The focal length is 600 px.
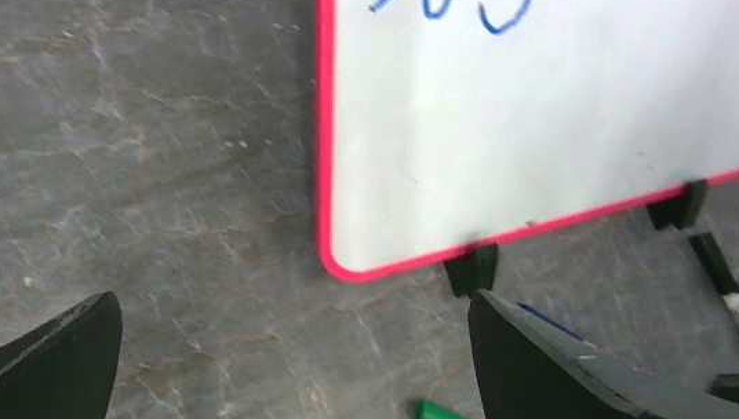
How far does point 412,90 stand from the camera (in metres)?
0.245

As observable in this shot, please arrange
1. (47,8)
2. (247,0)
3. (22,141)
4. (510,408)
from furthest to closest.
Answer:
(247,0) → (47,8) → (22,141) → (510,408)

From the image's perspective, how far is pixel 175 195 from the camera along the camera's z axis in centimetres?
28.5

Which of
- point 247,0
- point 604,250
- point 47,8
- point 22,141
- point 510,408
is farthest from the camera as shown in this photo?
point 604,250

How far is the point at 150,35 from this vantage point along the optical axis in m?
0.301

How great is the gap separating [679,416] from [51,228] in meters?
0.259

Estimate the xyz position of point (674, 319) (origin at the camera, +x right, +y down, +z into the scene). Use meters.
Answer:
(0.182, 0.066, 0.376)

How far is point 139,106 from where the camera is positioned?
0.289 meters

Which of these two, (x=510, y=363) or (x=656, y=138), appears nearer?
(x=510, y=363)

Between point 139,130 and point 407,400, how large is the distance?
0.190m

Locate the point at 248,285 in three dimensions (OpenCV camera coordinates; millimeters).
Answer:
(-59, 37, 286)

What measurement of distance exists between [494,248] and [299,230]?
0.318ft

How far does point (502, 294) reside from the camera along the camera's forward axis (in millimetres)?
337

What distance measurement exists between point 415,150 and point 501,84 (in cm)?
4.6

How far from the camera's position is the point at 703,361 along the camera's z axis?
0.376 metres

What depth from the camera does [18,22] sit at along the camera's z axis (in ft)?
0.911

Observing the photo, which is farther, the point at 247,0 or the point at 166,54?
the point at 247,0

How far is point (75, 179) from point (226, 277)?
0.279 ft

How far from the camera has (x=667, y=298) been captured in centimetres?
37.9

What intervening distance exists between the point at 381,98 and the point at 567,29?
0.089 meters

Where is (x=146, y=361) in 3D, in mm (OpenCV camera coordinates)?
(-101, 69, 259)

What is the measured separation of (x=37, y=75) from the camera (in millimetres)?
275

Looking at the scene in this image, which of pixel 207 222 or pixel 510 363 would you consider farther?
pixel 207 222
